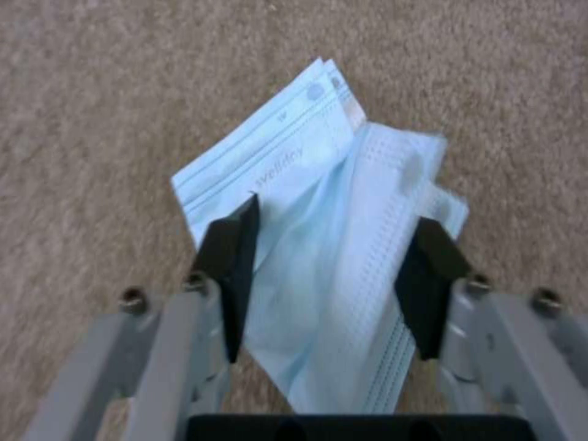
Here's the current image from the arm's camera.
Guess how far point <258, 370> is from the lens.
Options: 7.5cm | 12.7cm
12.7cm
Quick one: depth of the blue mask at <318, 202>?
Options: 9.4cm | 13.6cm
13.6cm
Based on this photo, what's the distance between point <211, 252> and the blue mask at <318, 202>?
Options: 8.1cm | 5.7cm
5.7cm
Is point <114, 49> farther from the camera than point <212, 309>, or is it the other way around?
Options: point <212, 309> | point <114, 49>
point <114, 49>
